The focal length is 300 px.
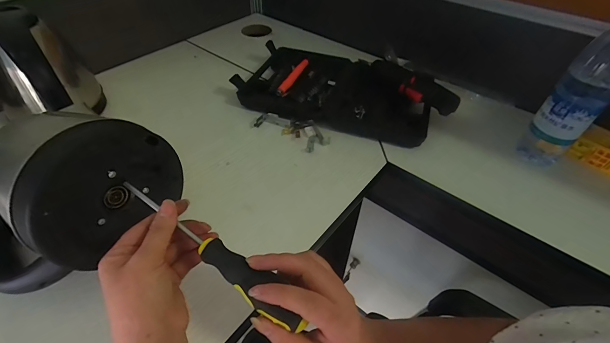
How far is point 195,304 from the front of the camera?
12.82 inches

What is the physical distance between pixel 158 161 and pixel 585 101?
0.536 metres

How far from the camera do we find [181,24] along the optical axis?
0.750 m

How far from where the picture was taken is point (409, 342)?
11.74 inches

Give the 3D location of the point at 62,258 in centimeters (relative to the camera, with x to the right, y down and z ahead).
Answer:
(-22.2, 7.9, 27.5)

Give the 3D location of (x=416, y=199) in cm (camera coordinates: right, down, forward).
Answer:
(18.5, 4.6, 50.2)

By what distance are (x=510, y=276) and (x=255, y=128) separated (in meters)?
0.488

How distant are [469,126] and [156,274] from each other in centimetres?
51.3

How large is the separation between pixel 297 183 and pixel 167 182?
0.574ft

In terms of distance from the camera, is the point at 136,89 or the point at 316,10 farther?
the point at 316,10

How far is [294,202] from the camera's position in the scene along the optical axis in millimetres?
422

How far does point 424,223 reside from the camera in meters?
0.544

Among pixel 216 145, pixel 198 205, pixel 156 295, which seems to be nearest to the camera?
pixel 156 295

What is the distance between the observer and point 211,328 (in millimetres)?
307

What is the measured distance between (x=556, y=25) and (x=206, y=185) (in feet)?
1.960

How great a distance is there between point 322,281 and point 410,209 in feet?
1.154

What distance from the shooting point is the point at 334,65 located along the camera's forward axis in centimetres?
63.8

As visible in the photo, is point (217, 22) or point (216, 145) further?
point (217, 22)

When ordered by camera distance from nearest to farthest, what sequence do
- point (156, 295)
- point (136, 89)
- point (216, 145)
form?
1. point (156, 295)
2. point (216, 145)
3. point (136, 89)

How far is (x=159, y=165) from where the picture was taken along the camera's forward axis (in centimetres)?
34.0

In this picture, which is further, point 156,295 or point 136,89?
point 136,89

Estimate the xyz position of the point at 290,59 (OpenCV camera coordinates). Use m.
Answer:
(-0.032, -0.243, 0.653)

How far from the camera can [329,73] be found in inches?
24.78
